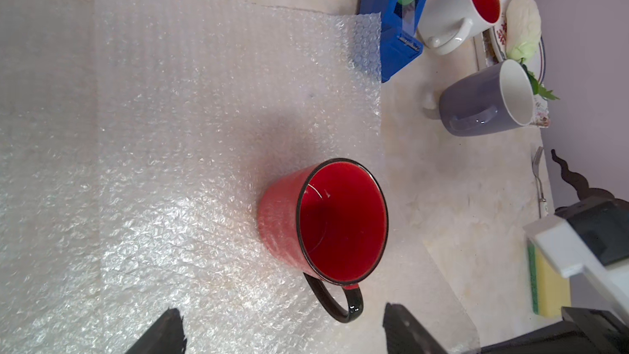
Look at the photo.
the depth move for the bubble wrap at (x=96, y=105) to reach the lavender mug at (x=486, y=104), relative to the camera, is farther
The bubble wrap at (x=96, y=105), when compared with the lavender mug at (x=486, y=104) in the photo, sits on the left.
